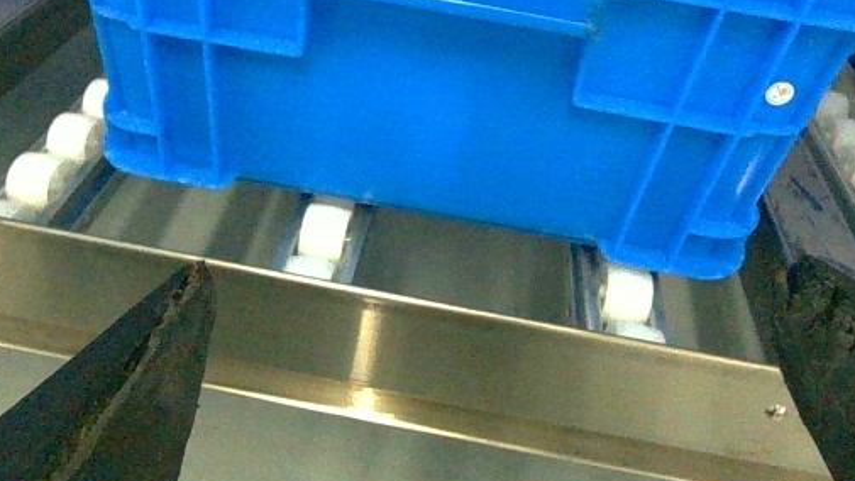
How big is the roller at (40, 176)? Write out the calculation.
Actual size ≈ 2.8 cm
Edges: (28, 205), (50, 154)
Size in the image = √((50 − 28)² + (205 − 154)²) = 56 px
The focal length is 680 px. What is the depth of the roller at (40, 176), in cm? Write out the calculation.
Distance from the camera = focal length × actual size ÷ size in the image = 680 × 2.8 ÷ 56 = 34.0 cm
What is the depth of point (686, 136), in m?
0.270
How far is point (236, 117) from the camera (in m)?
0.296
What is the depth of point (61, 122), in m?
0.354
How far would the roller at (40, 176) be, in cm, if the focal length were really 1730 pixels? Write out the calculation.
Distance from the camera = focal length × actual size ÷ size in the image = 1730 × 2.8 ÷ 56 = 86.5 cm
